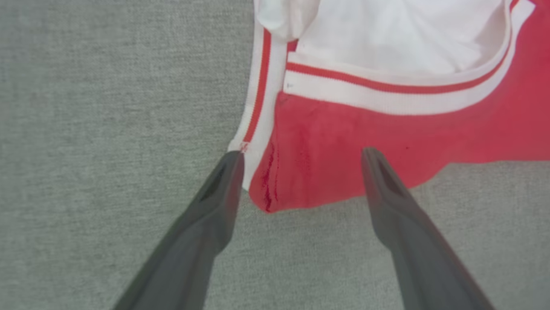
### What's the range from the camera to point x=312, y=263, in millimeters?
155 mm from the camera.

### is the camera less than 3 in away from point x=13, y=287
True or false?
false

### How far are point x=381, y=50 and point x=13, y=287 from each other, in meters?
Close to 0.194 m.

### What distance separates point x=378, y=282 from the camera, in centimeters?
Depth: 16.0 cm.

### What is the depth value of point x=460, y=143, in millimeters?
It's about 151 mm away.

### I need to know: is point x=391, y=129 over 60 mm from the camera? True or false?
true

